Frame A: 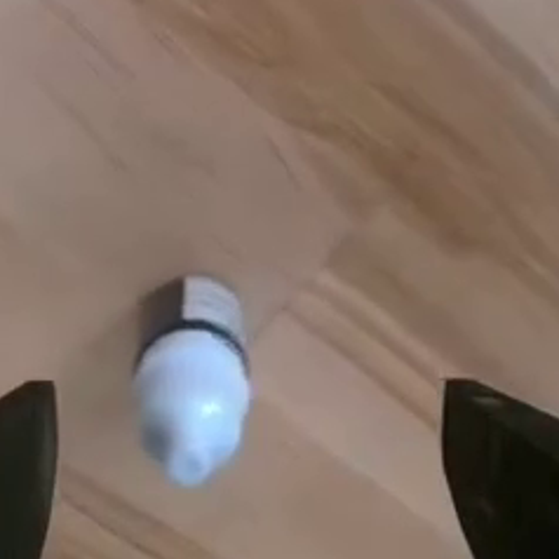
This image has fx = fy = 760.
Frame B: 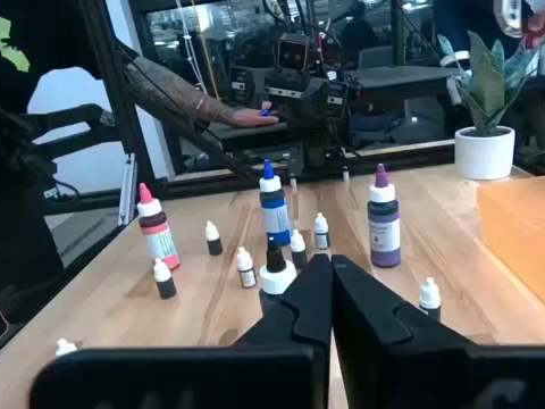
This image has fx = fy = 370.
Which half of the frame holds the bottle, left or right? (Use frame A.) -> Left
